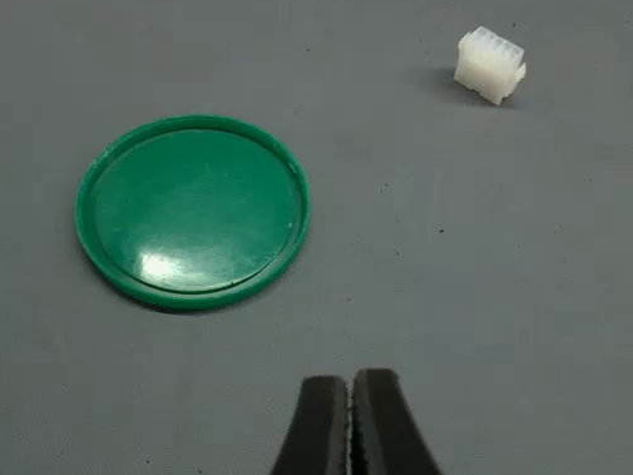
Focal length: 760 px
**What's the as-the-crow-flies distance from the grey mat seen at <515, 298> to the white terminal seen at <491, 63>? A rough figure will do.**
Approximately 0.11 metres

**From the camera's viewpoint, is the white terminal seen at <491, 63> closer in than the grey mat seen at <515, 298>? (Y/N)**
N

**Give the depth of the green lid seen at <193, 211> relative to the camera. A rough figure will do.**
Approximately 0.29 metres

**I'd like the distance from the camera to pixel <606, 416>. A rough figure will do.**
Approximately 0.25 metres

